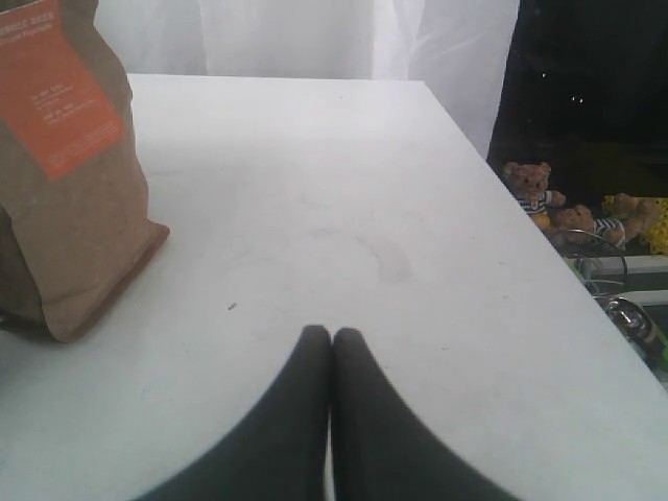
Checking alignment with the pouch at (x=63, y=157): does the arm go left or right?
A) right
B) left
B
How far must the jaws travel forward to reach the level of the pouch at (x=63, y=157)?
A) 389 mm
B) 40 mm
C) 85 mm
D) 182 mm
D
